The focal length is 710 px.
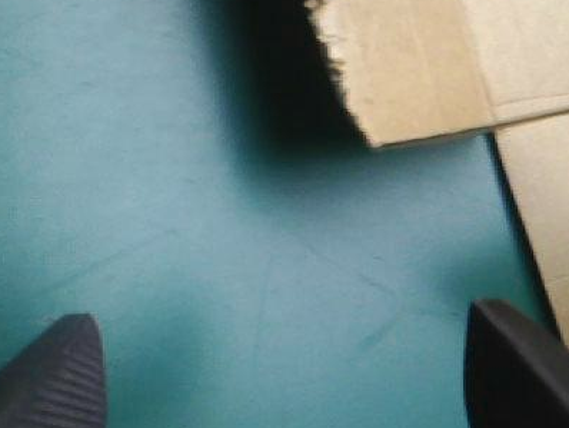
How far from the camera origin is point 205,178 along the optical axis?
221mm

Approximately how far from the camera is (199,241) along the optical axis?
0.218 metres

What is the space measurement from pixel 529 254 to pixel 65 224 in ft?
0.537

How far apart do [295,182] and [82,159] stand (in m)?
0.068

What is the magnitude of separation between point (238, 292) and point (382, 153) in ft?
0.229

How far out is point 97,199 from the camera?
0.684ft

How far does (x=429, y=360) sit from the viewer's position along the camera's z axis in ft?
0.795

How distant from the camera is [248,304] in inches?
8.73

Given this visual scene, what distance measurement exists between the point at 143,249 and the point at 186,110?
0.149 ft

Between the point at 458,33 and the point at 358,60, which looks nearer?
the point at 358,60

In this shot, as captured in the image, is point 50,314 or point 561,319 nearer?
point 50,314

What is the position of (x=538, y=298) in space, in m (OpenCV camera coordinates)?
(0.092, 0.030, 0.261)

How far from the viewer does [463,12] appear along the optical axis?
25.9 centimetres

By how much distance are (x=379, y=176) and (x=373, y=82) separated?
0.185 ft

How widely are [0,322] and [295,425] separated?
0.304 ft

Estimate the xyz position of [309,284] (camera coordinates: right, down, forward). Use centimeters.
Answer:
(0.8, 2.3, 23.0)

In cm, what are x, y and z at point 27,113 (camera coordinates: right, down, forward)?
(-7.5, -2.9, 20.4)

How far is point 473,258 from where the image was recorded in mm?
253

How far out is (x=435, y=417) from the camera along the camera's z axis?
24.1 centimetres

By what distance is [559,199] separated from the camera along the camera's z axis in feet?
0.871

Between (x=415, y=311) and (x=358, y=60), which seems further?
(x=415, y=311)
